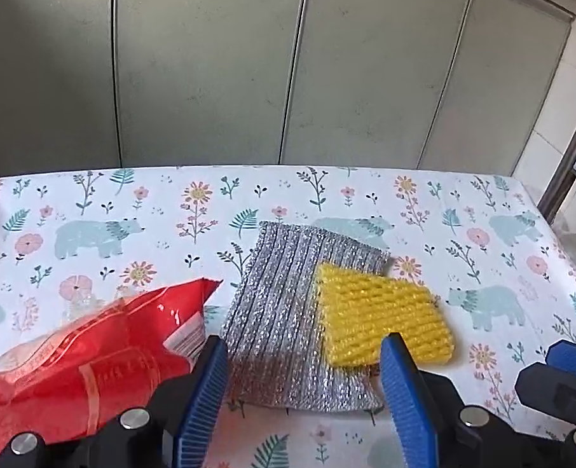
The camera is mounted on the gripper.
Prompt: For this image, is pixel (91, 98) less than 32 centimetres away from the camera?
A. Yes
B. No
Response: B

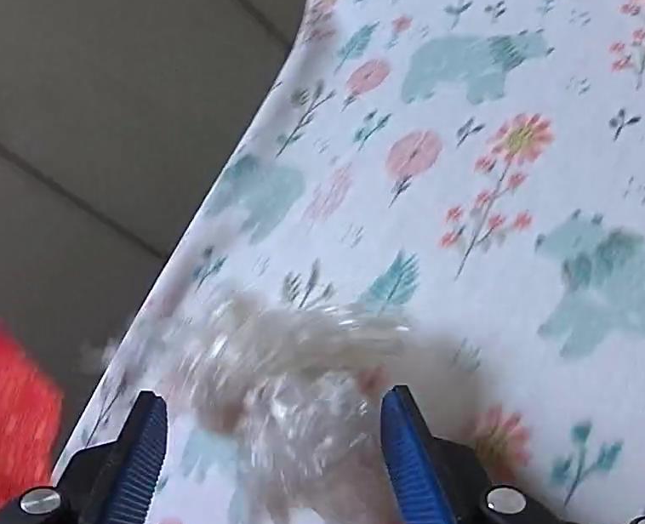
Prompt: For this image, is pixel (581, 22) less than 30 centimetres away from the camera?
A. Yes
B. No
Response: A

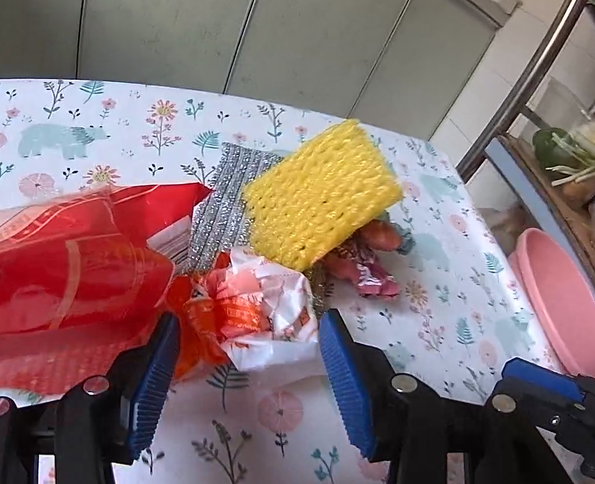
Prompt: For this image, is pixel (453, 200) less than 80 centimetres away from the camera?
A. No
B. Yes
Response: B

